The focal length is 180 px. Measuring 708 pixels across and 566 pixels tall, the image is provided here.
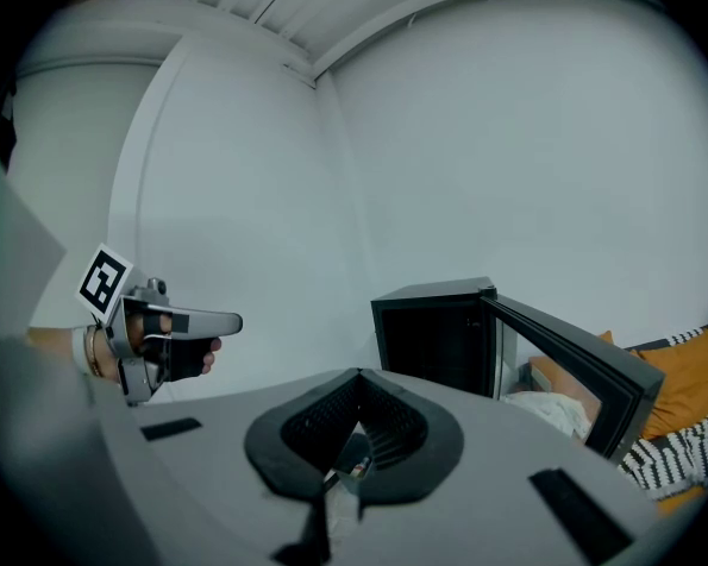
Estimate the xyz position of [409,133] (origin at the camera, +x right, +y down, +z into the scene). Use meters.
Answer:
(0.273, -0.756, 0.728)

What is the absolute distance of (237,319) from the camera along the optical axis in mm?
184

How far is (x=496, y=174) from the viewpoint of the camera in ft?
1.800

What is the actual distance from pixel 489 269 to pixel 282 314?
886 millimetres

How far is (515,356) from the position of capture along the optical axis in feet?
0.870

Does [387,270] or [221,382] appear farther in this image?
[387,270]

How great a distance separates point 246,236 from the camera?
62.4 centimetres

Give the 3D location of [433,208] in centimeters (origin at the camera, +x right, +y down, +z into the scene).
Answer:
(36.1, -34.2, 74.1)

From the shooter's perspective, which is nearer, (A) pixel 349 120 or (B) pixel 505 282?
(B) pixel 505 282

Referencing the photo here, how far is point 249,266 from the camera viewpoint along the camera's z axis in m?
0.623

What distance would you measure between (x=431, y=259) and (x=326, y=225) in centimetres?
57.9

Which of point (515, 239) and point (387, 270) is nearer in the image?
point (515, 239)

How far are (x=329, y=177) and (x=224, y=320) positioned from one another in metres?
1.084

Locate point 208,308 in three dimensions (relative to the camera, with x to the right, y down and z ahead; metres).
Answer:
(-0.471, 0.081, 0.494)

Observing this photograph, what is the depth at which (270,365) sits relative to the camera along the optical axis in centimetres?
63.3

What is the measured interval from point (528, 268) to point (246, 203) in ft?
3.789

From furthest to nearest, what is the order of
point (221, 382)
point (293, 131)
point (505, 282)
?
point (293, 131)
point (505, 282)
point (221, 382)

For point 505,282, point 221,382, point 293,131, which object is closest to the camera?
point 221,382

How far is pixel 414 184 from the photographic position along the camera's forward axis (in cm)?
77.2

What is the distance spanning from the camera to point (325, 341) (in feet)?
2.834

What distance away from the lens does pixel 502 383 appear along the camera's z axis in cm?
33.1

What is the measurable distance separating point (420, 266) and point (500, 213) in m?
0.424

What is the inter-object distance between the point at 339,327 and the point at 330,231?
53.2cm
